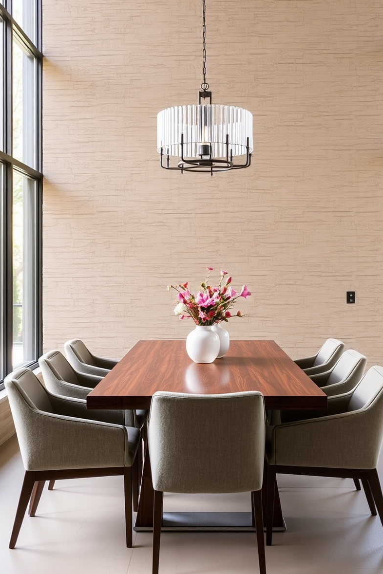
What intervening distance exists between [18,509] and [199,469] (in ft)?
3.13

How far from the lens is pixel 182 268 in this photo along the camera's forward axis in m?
5.51

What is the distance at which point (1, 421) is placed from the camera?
14.3ft

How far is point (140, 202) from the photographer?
18.0 ft

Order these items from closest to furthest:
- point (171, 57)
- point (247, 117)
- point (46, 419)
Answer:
point (46, 419), point (247, 117), point (171, 57)

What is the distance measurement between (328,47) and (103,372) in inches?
150

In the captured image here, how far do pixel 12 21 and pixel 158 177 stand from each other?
1.85 m

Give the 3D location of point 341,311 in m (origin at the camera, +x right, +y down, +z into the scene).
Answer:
(1.44, 0.23, 5.45)

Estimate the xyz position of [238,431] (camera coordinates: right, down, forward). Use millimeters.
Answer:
(194, 596, 2372)

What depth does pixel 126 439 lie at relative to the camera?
2763 millimetres

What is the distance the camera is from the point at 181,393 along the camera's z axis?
2484 mm

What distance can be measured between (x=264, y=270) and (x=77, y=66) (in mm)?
2720

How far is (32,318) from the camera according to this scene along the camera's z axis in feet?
18.0

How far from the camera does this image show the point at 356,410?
270cm

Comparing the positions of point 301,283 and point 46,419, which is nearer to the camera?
point 46,419

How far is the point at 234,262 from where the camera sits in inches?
216

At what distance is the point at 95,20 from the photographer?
17.9ft

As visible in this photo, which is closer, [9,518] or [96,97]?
[9,518]

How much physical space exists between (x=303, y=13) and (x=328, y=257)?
2.39 metres

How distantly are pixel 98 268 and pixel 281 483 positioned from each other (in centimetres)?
280

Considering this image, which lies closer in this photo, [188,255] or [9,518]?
[9,518]

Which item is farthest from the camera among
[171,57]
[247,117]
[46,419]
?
[171,57]

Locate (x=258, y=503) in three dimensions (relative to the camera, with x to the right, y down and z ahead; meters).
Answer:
(0.29, 0.92, 2.47)
